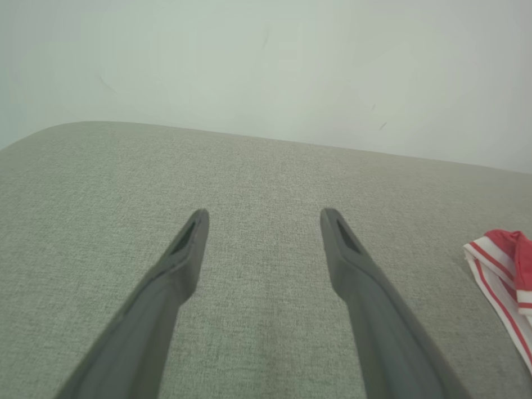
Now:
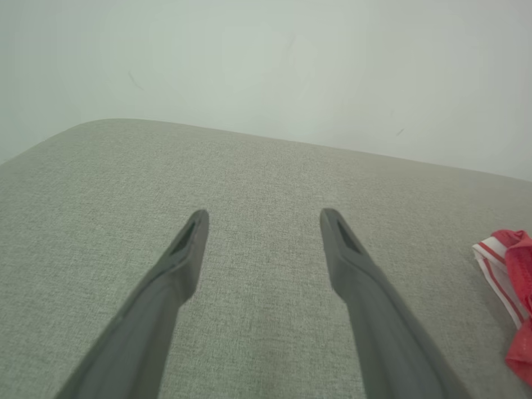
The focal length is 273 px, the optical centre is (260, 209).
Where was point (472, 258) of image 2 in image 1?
[461, 259]
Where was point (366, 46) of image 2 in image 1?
[344, 38]
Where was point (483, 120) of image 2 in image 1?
[466, 111]
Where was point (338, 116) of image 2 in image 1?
[319, 111]
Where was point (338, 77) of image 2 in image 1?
[317, 71]
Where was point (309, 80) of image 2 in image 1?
[287, 75]
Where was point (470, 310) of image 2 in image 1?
[460, 319]
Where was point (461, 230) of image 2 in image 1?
[448, 229]
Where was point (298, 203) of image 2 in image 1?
[274, 207]
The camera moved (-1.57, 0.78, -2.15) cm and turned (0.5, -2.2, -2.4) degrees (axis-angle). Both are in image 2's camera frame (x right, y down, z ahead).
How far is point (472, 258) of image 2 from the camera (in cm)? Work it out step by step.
Match in image 1: (461, 259)
Lens distortion: too large to triangulate
Depth ≈ 24.2 cm
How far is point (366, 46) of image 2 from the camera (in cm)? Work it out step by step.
Match in image 1: (344, 38)
Lens distortion: small
Corrected for the turn = (344, 38) rotated by (-0.5, 2.2, 2.4) degrees = (362, 43)
Disparity in x = 362 - 366 = -4 px, too small to triangulate
Depth ≈ 51.0 cm
